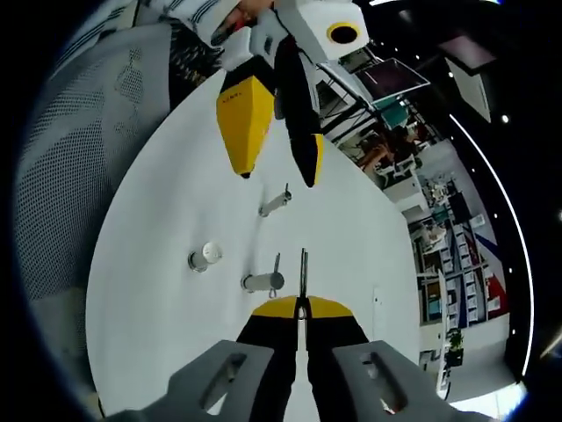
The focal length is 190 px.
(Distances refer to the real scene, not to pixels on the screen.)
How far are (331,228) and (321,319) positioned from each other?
33.3cm

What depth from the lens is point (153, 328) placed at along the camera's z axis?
12.8 cm

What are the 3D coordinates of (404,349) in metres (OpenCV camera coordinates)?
(0.437, 0.526, 0.488)

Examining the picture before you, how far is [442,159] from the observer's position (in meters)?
4.123

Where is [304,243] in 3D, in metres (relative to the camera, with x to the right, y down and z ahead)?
(0.020, 0.051, 0.330)

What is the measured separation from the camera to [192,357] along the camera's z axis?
142mm

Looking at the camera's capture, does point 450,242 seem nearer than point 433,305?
No

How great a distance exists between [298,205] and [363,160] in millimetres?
2026

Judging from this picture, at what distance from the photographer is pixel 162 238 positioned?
0.579 ft

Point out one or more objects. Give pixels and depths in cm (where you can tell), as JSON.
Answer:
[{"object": "held cotter pin", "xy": [303, 270]}, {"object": "bare pin", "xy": [204, 258], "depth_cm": 14.9}]

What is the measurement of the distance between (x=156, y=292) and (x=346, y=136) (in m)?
2.230

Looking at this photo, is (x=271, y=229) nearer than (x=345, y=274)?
Yes

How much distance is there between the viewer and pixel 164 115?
22.4 centimetres

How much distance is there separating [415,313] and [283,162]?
0.908 metres

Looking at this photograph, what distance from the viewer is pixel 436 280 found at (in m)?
3.440

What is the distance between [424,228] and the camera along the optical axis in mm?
3232

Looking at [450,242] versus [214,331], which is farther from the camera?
[450,242]

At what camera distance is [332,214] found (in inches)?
16.83
